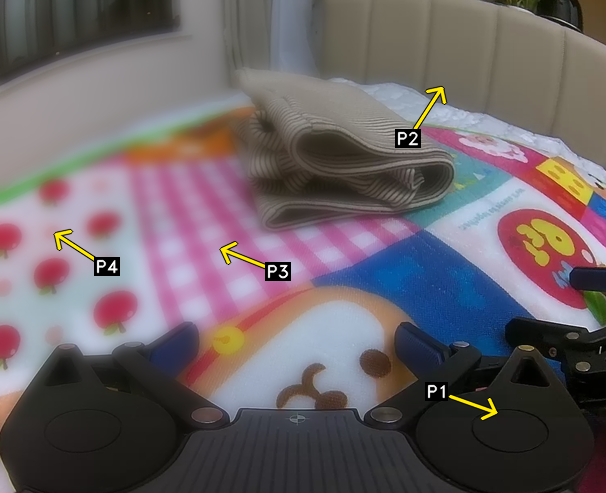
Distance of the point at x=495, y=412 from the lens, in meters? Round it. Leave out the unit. 0.05
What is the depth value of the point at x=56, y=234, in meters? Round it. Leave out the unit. 0.20
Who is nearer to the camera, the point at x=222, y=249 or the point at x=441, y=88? point at x=222, y=249
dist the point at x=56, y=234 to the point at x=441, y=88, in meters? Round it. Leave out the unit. 0.88
